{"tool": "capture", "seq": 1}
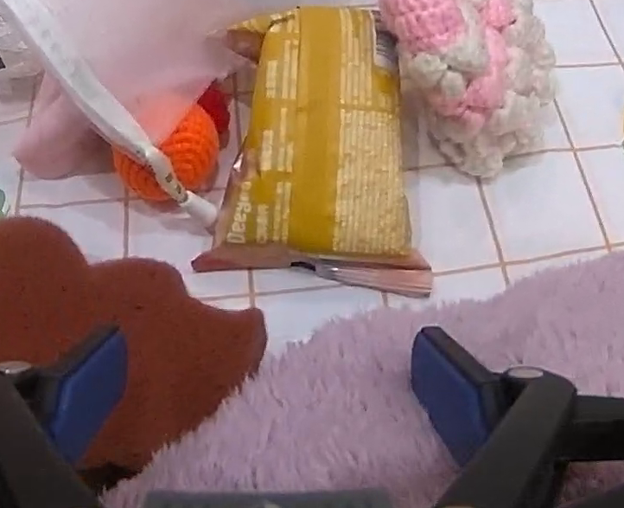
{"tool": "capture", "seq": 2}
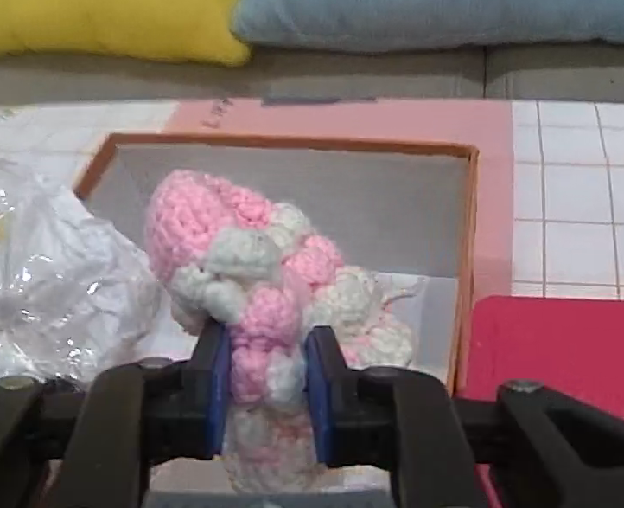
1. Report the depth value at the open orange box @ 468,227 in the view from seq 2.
28.4 cm
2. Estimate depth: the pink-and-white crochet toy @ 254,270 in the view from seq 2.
14.2 cm
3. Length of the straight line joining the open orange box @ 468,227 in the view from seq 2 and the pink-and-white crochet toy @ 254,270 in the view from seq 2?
16.5 cm
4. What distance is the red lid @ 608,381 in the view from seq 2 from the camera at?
22.3 cm
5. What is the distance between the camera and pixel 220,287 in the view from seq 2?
14.1 cm
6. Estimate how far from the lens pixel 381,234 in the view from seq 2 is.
37.9 cm
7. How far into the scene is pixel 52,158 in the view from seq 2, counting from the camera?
54.4 cm
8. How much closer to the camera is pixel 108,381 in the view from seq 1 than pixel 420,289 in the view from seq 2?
27.8 cm
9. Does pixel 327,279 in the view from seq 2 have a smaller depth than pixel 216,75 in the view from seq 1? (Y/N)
Y
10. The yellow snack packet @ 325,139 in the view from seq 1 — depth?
22.7 cm
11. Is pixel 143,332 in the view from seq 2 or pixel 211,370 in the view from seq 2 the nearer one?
pixel 211,370 in the view from seq 2
